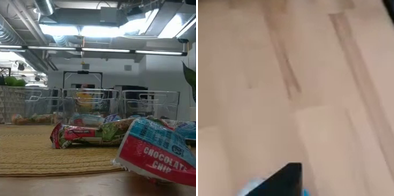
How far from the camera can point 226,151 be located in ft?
1.484

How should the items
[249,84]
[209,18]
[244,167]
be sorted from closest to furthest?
[244,167] < [249,84] < [209,18]

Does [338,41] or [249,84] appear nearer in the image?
[249,84]

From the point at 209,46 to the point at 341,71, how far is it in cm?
18.5

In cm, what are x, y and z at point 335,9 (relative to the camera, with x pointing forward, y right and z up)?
(57.8, 6.1, 13.5)

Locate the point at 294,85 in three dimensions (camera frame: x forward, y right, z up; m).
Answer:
(0.506, -0.002, 0.016)

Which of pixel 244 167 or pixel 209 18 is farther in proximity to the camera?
pixel 209 18

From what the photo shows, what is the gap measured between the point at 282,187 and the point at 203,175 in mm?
372

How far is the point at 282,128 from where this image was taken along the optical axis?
0.474 m

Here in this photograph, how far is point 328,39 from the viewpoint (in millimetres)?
548

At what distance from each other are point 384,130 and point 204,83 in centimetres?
24.4

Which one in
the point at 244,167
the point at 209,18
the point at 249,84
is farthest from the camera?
the point at 209,18

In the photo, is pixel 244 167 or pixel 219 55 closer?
pixel 244 167

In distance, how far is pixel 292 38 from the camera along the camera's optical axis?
0.542 metres

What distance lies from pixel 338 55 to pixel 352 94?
63 millimetres

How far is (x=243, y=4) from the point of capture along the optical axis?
1.844ft

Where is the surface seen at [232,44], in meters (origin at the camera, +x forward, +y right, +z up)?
(0.526, -0.089, 0.074)

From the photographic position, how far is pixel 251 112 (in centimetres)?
48.0

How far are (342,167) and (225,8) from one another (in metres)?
0.287

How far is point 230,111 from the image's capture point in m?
0.478

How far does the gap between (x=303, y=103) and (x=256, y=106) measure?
0.062 m

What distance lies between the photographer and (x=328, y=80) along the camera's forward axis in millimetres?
516

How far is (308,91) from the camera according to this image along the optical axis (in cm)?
50.4
